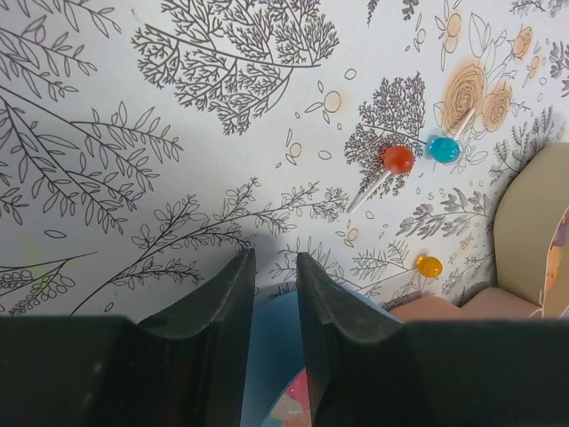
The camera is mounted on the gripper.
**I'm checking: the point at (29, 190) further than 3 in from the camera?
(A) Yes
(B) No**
(A)

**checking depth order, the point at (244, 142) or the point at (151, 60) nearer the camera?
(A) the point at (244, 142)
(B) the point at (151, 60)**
(B)

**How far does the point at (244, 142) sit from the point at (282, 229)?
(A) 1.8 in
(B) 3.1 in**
(A)

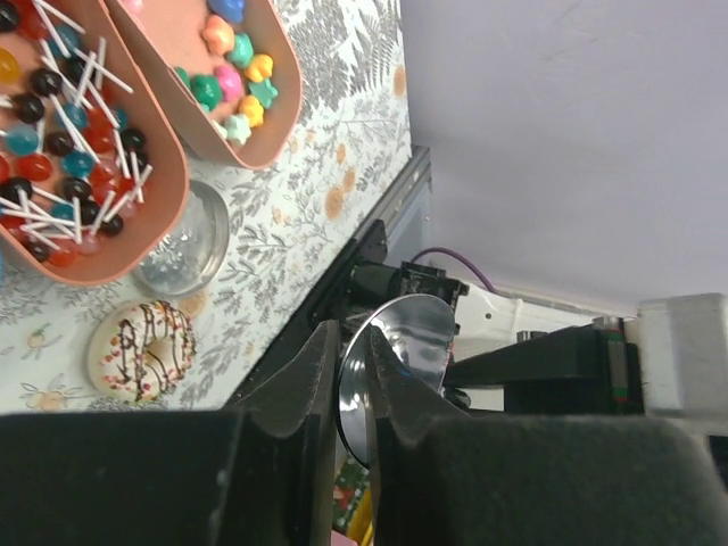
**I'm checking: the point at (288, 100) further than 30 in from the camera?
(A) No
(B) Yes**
(A)

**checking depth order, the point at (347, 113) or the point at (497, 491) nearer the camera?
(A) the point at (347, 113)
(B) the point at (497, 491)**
(B)

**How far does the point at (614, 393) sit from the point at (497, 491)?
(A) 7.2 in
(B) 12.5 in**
(A)

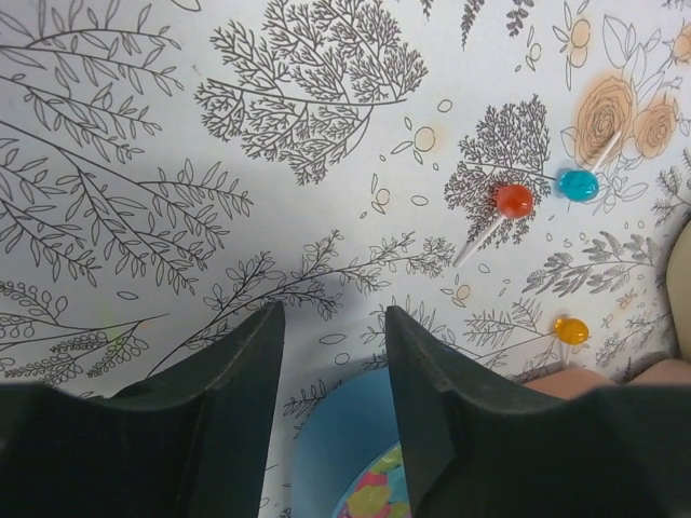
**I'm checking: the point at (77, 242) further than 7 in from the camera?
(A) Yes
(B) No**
(B)

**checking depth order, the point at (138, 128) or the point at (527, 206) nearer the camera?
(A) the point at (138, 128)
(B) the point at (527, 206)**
(A)

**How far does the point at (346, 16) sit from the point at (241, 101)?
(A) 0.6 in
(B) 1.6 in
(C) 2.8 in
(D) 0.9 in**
(B)

